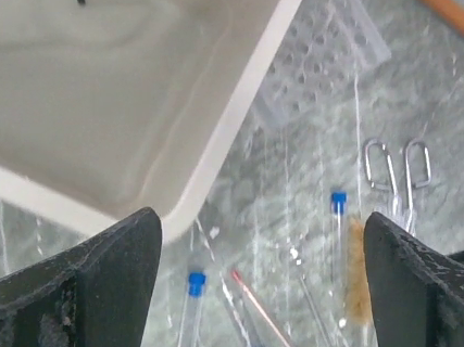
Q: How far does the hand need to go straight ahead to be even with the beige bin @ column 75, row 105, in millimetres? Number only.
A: 165
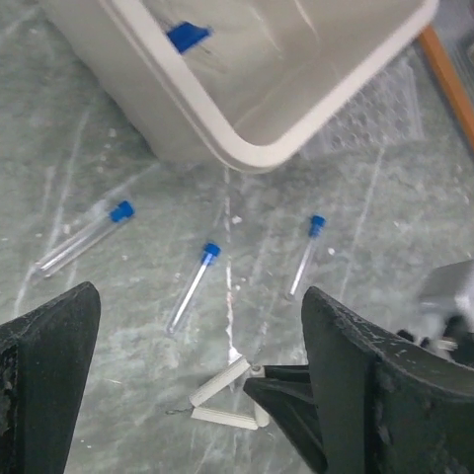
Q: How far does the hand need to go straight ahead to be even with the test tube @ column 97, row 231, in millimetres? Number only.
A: 130
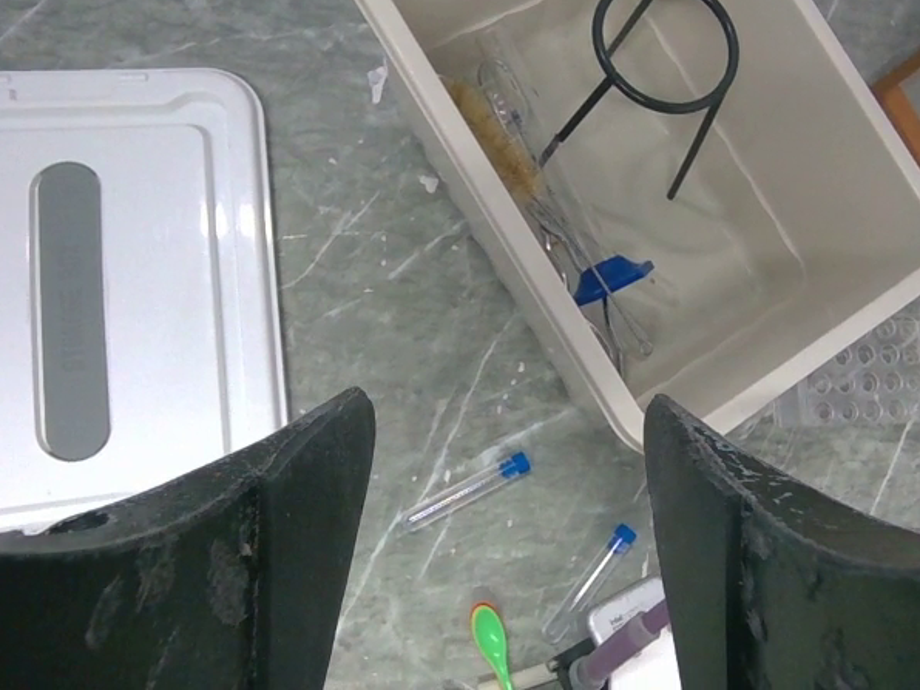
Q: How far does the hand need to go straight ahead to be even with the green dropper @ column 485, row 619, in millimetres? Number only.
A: 30
